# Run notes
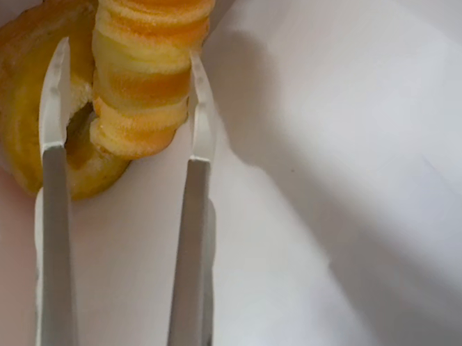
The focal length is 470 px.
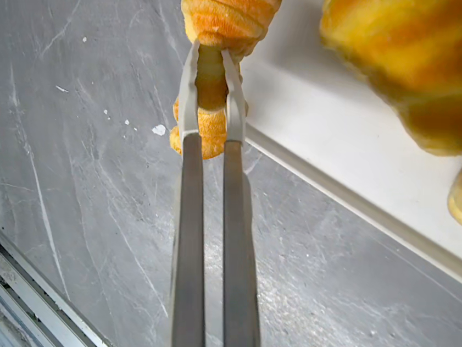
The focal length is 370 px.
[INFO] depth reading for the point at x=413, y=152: 0.231 m
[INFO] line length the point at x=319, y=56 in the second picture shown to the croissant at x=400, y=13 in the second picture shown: 0.067 m
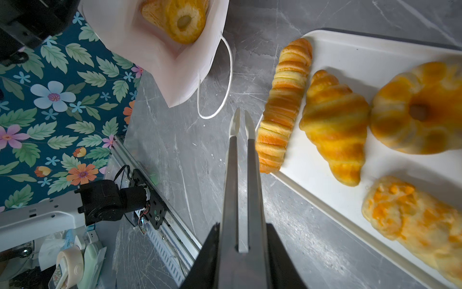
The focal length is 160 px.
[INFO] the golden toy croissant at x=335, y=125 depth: 0.194 m
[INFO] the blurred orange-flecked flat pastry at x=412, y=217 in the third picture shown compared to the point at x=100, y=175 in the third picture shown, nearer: the blurred orange-flecked flat pastry at x=412, y=217 in the third picture shown
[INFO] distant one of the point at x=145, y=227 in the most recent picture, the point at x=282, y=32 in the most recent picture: the point at x=145, y=227 in the most recent picture
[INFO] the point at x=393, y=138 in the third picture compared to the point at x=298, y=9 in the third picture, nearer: the point at x=393, y=138 in the third picture
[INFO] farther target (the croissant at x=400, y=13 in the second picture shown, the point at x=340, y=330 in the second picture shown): the point at x=340, y=330 in the second picture shown
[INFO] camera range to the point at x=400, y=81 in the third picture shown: 0.169 m
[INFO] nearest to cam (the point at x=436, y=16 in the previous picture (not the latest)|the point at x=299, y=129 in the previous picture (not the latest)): the point at x=436, y=16 in the previous picture (not the latest)
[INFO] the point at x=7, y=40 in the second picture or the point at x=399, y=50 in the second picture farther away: the point at x=7, y=40 in the second picture
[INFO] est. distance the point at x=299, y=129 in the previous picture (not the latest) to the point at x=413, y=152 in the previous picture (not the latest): 0.071 m
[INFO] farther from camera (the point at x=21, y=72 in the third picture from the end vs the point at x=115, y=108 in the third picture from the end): the point at x=21, y=72 in the third picture from the end
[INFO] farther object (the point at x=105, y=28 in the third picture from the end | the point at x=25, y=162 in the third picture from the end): the point at x=25, y=162 in the third picture from the end
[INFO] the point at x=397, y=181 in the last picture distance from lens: 0.167 m
